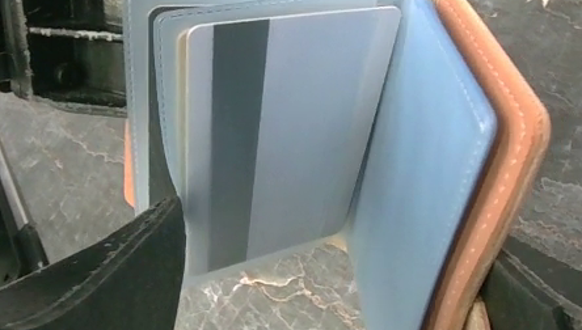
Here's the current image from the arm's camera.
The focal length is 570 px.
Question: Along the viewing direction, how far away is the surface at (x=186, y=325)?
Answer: The depth is 32.6 centimeters.

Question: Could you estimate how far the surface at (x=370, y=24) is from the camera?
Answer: It's 12.4 centimeters away.

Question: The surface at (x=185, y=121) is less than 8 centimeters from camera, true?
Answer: no

